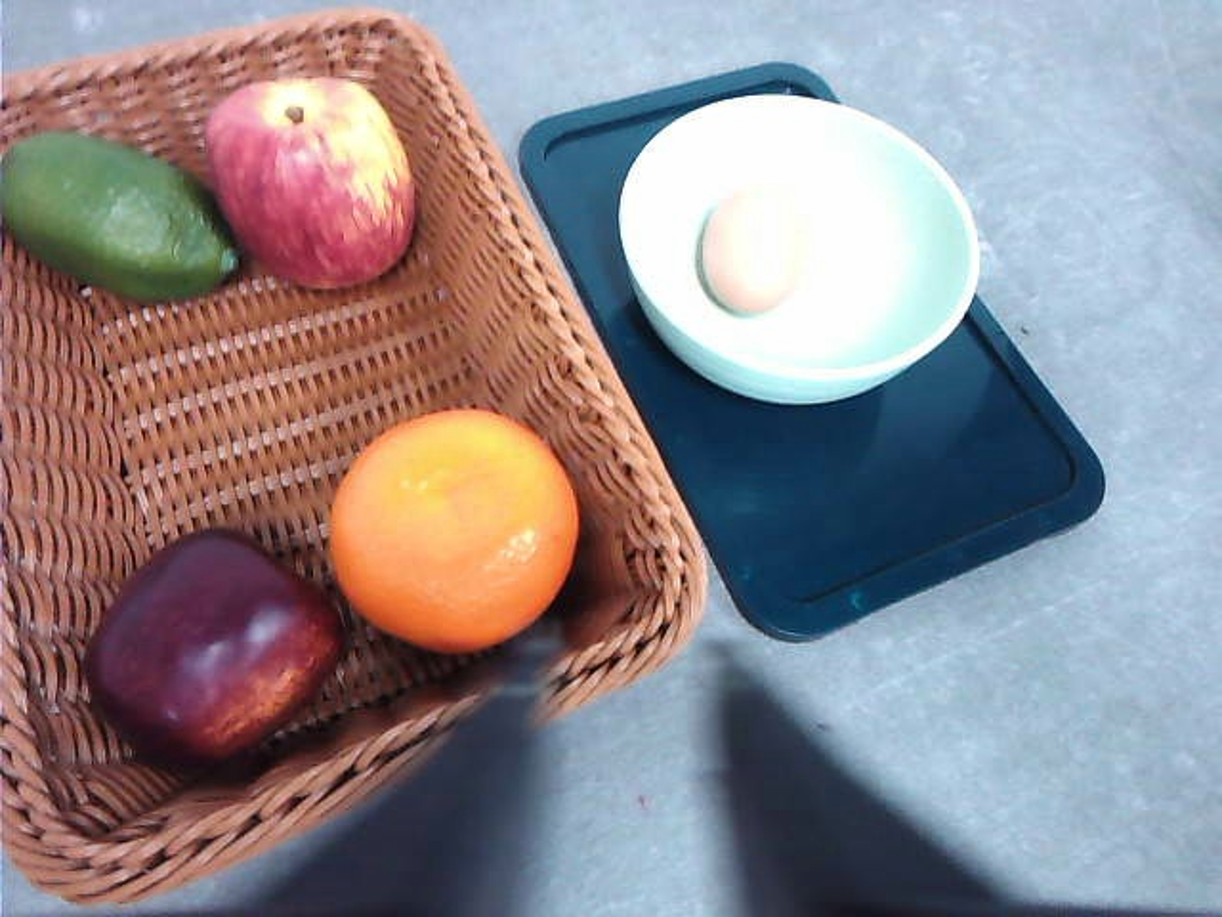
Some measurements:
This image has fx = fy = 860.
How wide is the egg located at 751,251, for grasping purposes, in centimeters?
4.6 centimeters

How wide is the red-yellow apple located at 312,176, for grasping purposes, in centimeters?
6.8 centimeters

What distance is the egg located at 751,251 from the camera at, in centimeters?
37.9 centimeters

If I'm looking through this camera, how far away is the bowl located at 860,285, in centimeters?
37.3 centimeters

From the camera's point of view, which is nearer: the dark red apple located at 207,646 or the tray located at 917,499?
The dark red apple

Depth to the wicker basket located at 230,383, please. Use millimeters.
333 millimeters

